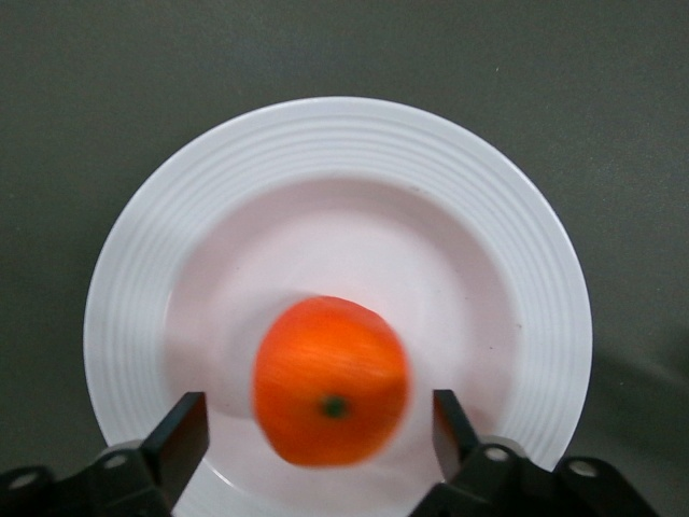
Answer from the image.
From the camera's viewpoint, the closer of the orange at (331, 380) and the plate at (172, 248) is the orange.
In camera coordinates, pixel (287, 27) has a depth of 195 millimetres.
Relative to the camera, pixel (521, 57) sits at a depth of 198 millimetres.
